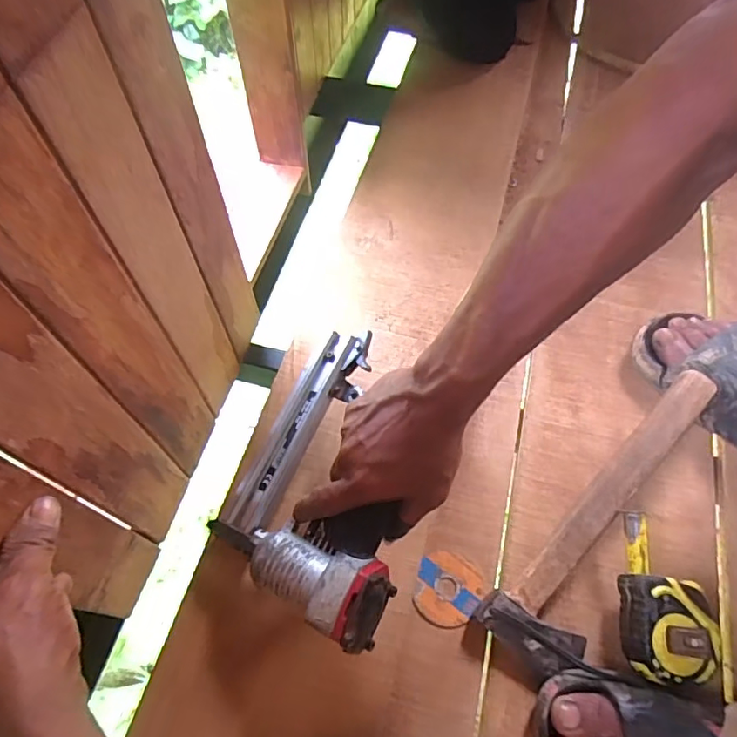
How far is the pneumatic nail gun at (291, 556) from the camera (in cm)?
45.8
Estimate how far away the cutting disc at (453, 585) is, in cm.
47.9
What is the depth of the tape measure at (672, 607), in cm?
45.5
